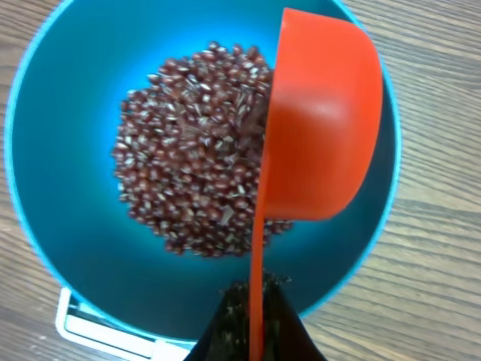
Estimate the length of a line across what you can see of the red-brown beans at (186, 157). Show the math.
Actual size ≈ 11.7 cm
Endpoints: (174, 252), (200, 52)
Size in pixels = √((200 − 174)² + (252 − 52)²) = 202 px
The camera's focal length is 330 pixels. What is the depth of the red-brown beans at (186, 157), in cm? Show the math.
Distance from the camera = focal length × actual size ÷ size in pixels = 330 × 11.7 ÷ 202 = 19.1 cm
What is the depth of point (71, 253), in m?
0.15
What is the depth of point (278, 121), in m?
0.09
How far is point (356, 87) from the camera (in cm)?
9.6
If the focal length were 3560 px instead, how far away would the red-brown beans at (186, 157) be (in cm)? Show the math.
Distance from the camera = focal length × actual size ÷ size in pixels = 3560 × 11.7 ÷ 202 = 206.2 cm
